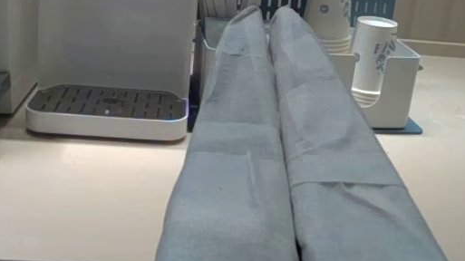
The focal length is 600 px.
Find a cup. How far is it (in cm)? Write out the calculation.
Pixel: (374, 36)
Endpoints: (369, 94), (376, 16)
Size in the image = √((376 - 369)² + (94 - 16)²) = 78 px
Physical size ≈ 10.0 cm
Distance from the camera = focal length × physical size / size in the image = 600 × 10.0 / 78 = 76.9 cm
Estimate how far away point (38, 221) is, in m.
0.523
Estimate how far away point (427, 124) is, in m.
0.824
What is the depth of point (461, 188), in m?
0.651
